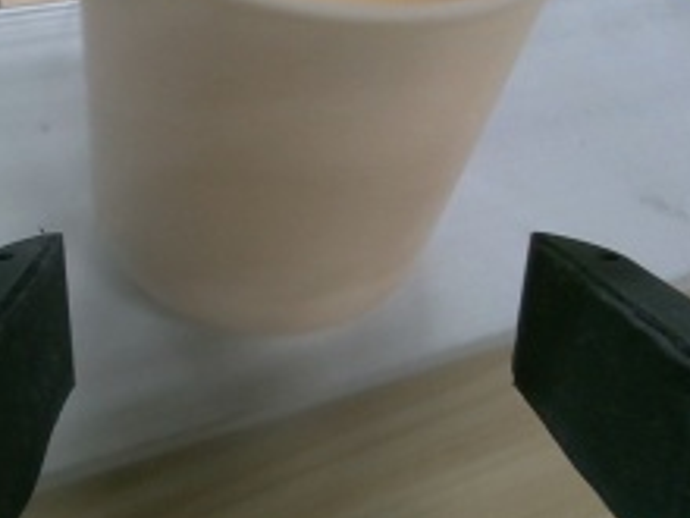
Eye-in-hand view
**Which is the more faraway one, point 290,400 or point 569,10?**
point 569,10

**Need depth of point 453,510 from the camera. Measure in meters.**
0.165

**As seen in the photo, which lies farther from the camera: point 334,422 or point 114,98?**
point 334,422

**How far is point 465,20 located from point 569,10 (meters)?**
0.192

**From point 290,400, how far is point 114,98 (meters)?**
0.077

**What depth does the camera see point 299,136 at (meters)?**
0.107

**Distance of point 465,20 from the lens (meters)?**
0.098

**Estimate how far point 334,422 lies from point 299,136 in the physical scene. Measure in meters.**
0.085

